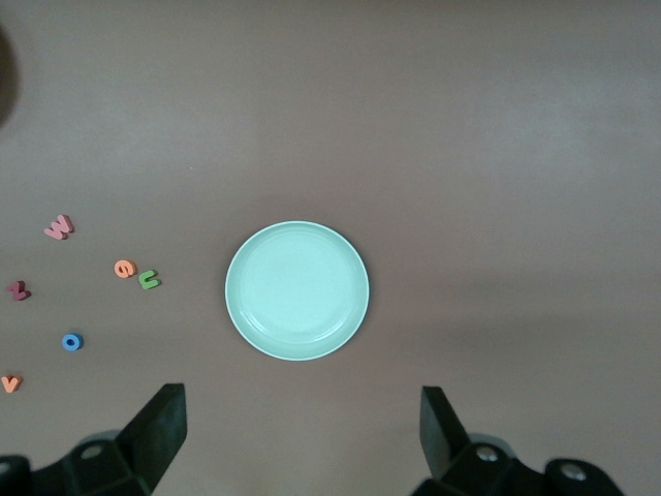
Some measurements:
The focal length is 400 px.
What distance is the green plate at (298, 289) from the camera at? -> 57.2 cm
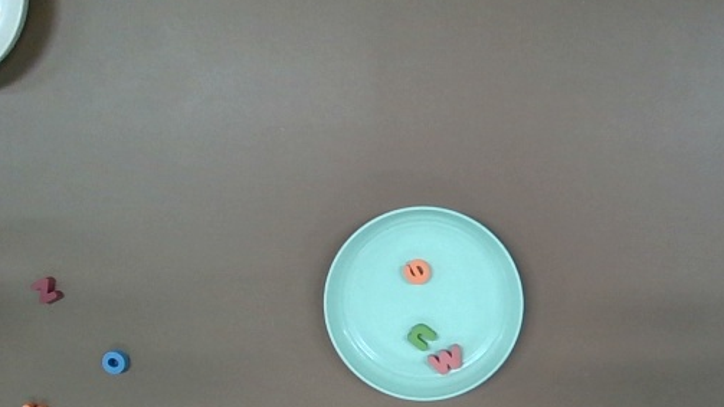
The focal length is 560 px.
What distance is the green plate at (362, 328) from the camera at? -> 57.7 cm
